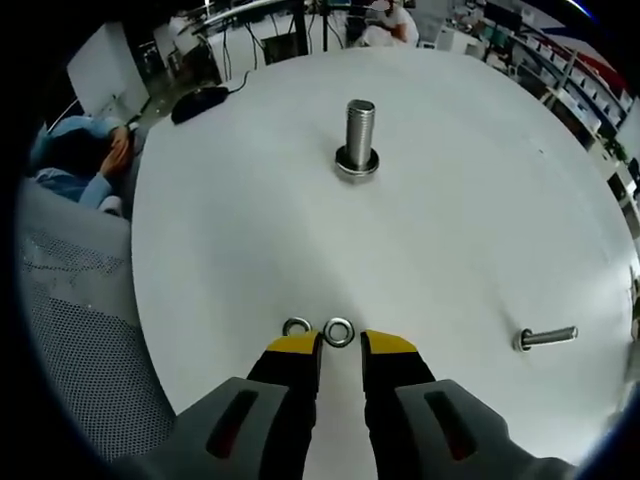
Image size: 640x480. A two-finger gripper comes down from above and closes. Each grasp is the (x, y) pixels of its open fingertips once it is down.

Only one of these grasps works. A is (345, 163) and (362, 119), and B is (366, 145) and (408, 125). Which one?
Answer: A

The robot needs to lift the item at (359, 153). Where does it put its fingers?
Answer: [[329, 145], [386, 136]]

